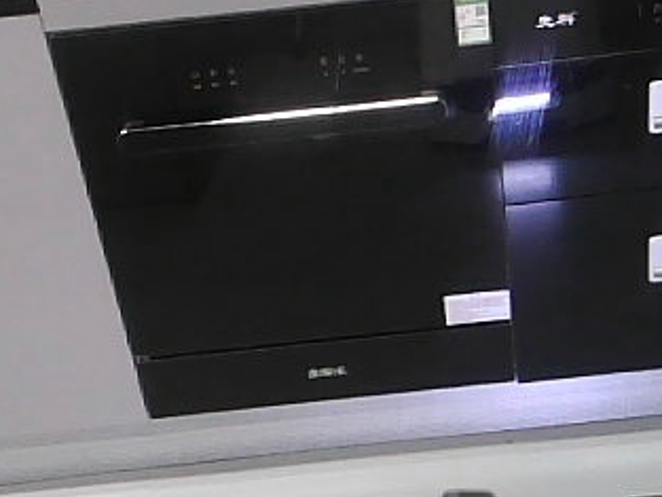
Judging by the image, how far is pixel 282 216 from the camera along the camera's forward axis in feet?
4.972

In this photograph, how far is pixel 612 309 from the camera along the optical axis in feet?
5.133

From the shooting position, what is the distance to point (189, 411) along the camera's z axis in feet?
5.472

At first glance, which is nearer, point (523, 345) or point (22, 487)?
point (523, 345)

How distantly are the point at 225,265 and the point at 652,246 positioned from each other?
2.059 feet

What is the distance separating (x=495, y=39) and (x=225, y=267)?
508 mm

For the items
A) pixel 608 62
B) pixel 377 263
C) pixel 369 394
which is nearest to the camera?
pixel 608 62

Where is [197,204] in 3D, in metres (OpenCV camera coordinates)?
(-0.187, -0.062, 1.512)

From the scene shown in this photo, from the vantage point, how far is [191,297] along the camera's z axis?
1.578 m

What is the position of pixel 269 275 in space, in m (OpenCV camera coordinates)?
(-0.090, 0.041, 1.558)

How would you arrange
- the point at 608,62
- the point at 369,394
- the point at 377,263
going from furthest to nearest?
the point at 369,394, the point at 377,263, the point at 608,62

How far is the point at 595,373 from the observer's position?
5.295 ft

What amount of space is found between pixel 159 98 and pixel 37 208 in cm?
24.4

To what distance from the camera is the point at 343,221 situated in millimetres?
1516

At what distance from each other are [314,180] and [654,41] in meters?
0.500

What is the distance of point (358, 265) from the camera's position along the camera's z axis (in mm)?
1546

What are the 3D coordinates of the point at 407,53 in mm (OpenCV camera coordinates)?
(102, -259, 1414)

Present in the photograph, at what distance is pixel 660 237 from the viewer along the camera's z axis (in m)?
1.509

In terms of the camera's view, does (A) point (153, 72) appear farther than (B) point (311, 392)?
No

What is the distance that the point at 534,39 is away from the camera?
4.577 ft

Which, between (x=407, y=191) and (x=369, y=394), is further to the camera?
(x=369, y=394)

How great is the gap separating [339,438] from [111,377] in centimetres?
36.9

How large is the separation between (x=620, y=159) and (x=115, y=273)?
2.446 ft
